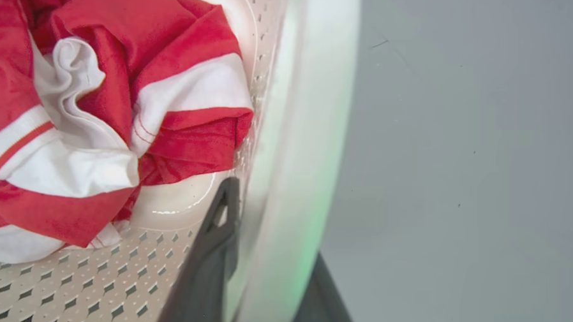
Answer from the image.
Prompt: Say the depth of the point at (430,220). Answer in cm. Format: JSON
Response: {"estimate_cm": 34.3}

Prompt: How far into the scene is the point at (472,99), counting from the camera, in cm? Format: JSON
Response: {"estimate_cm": 35.3}

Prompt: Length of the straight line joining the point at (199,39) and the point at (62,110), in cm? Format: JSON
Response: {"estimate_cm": 9.2}

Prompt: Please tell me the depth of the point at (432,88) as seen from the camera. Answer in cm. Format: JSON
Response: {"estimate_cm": 34.9}

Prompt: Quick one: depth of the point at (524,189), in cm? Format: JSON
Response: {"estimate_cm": 35.5}

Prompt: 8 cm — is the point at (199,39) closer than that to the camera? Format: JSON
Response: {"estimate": false}

